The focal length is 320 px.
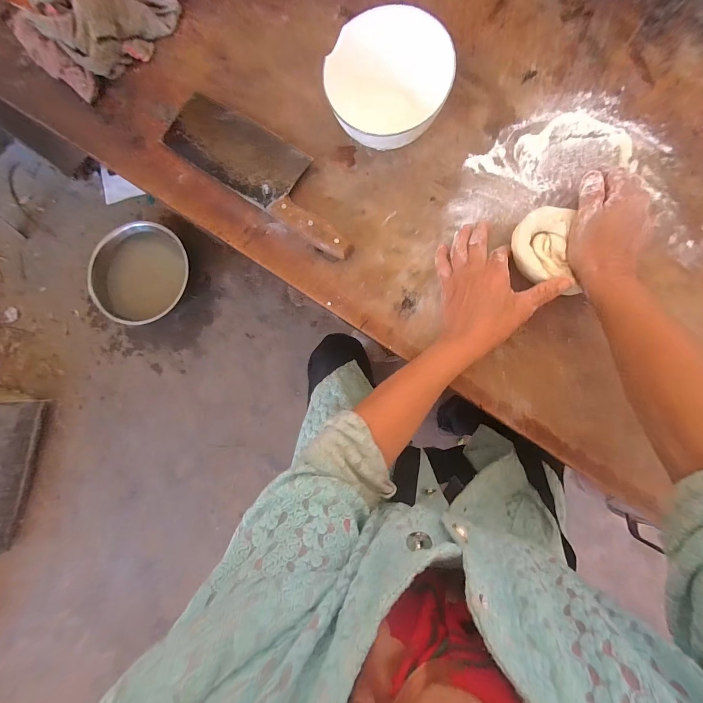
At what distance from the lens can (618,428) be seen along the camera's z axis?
1.178 ft

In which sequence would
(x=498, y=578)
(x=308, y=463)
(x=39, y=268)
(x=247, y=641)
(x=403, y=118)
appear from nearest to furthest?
(x=247, y=641), (x=498, y=578), (x=308, y=463), (x=403, y=118), (x=39, y=268)

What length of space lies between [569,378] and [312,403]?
1.248 feet

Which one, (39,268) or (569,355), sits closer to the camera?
(569,355)

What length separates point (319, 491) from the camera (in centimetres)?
27.1

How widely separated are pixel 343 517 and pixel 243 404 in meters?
0.815

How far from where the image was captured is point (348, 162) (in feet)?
1.391

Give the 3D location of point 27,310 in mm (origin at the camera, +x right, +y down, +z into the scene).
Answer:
(-990, -125, 981)

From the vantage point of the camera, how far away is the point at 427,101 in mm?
351

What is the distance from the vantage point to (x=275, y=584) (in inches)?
7.68

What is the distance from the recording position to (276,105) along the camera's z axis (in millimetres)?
435

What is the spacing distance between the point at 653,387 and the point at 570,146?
1.003 feet

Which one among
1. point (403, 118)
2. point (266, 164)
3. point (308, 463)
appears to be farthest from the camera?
point (266, 164)

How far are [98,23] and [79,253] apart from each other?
88.1cm

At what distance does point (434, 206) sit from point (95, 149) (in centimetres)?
47.9

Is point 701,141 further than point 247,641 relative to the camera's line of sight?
Yes

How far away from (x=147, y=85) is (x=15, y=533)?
1.319m

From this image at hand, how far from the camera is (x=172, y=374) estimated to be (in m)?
1.012

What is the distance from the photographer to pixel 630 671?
0.530 ft

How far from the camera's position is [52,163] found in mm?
986

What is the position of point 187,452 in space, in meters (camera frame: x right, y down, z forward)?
(-0.507, 0.313, 0.993)

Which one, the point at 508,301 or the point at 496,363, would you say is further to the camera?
the point at 496,363

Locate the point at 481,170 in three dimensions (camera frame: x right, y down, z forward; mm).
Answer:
(166, -230, 406)
